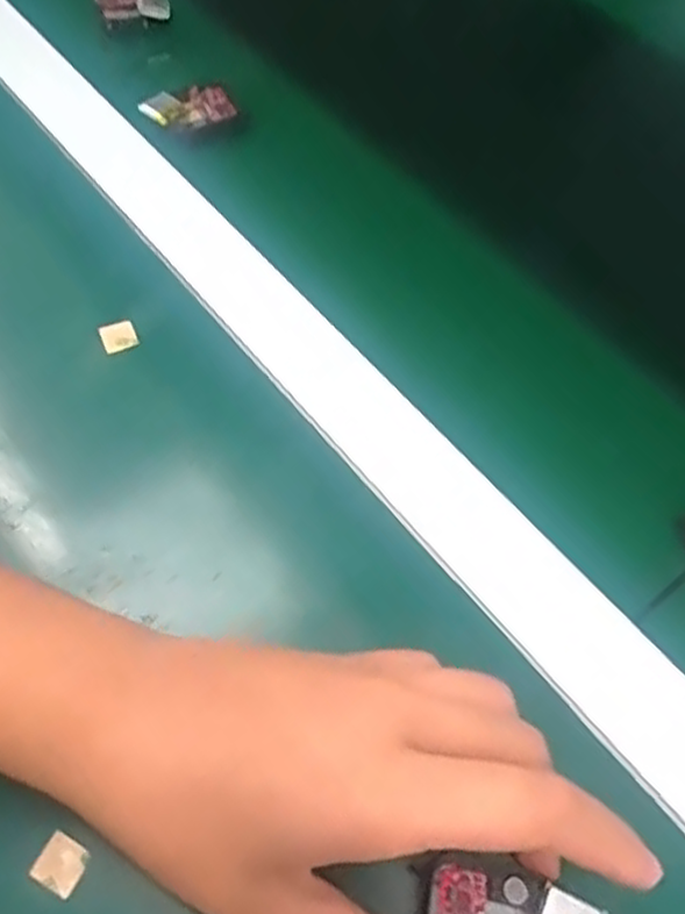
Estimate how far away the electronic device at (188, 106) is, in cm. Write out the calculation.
Endpoints: (145, 116), (232, 101)
True span ≈ 4.9 cm
Span in the image = √((232 - 145)² + (116 - 101)²) = 88 px
Focal length ≈ 800 px
Depth = focal length · true span / span in the image = 800 · 4.9 / 88 = 44.5 cm
